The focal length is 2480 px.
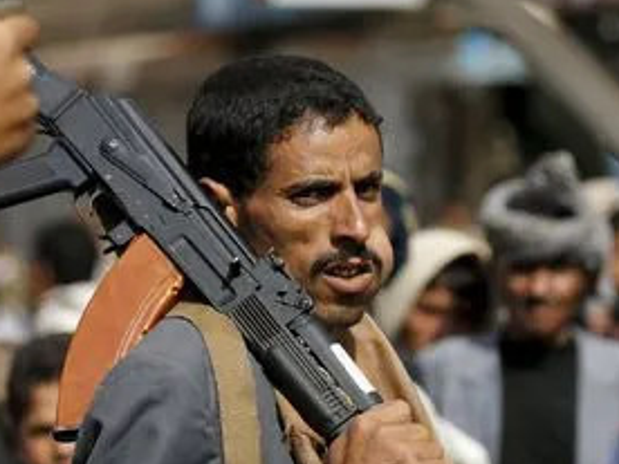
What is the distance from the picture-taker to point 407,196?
618cm

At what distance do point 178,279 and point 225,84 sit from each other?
1.06 ft

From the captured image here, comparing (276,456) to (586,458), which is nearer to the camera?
(276,456)

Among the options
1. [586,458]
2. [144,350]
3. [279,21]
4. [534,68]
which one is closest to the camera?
[534,68]

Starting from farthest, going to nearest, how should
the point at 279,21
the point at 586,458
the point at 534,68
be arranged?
the point at 279,21
the point at 586,458
the point at 534,68

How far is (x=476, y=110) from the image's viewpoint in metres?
17.5

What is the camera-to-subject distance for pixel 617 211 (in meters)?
9.09

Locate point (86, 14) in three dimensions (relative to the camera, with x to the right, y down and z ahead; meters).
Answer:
(-1.98, -1.93, 21.95)

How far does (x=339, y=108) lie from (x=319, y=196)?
0.13 m

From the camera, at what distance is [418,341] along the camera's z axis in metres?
7.16

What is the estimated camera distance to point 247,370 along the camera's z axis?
9.81 ft

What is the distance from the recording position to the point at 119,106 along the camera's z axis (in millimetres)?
3241

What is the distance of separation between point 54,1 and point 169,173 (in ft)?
63.8

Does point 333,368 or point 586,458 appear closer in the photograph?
point 333,368

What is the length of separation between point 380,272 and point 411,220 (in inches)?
108

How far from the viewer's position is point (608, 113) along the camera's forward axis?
1.35 m

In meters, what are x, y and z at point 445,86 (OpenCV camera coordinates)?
(0.95, -1.02, 17.30)

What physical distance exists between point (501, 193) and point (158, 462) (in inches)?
155

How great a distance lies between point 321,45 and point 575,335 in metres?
11.7

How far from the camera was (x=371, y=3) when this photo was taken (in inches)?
602

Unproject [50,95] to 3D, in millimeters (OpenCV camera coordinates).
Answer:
(-332, -176, 3179)

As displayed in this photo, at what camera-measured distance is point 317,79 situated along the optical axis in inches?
134

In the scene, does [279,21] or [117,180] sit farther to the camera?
[279,21]
